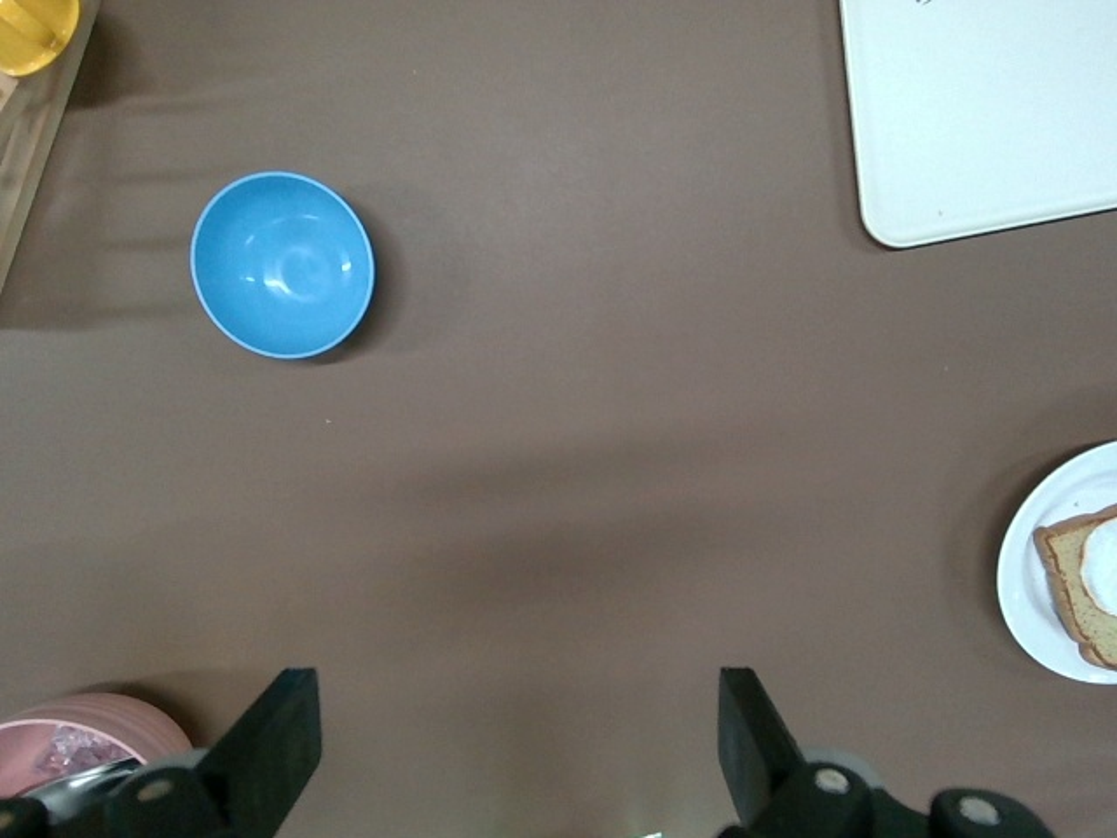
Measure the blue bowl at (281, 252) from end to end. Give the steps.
True size: about 13.5 cm
Edges: (219, 327), (344, 203)
Size in the image = sqrt((344 - 219)^2 + (327 - 203)^2) = 176 px
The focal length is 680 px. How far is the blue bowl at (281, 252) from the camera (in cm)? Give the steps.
Distance from the camera = focal length * true size / size in the image = 680 * 13.5 / 176 = 52.2 cm
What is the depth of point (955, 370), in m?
0.569
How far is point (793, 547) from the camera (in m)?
0.596
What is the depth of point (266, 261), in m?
0.534
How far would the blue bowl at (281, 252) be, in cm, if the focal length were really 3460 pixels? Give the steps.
Distance from the camera = focal length * true size / size in the image = 3460 * 13.5 / 176 = 265.4 cm
